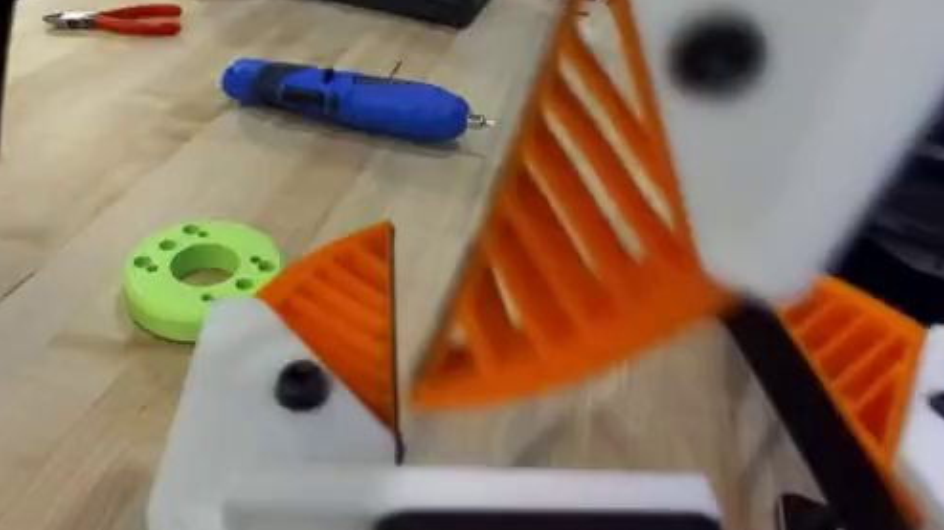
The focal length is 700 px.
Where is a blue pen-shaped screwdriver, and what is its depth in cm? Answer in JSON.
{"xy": [339, 98], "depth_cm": 55.7}
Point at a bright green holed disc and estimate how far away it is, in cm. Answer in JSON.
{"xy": [198, 276], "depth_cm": 41.2}
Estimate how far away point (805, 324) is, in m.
0.178
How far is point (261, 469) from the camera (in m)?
0.105
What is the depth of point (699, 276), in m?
0.112
